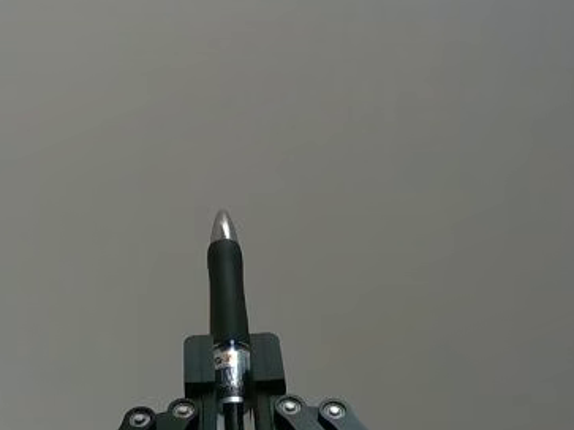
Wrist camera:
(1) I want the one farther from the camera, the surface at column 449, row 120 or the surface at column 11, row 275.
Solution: surface at column 11, row 275
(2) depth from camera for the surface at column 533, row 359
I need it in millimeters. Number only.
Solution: 307
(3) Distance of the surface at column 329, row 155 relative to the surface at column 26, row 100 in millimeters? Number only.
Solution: 194
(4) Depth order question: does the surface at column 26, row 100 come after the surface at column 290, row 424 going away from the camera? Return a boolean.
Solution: true
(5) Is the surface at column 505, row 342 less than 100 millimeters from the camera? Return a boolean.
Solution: false
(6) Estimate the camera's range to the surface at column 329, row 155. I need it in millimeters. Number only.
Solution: 328
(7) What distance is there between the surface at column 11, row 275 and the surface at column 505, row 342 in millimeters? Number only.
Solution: 281
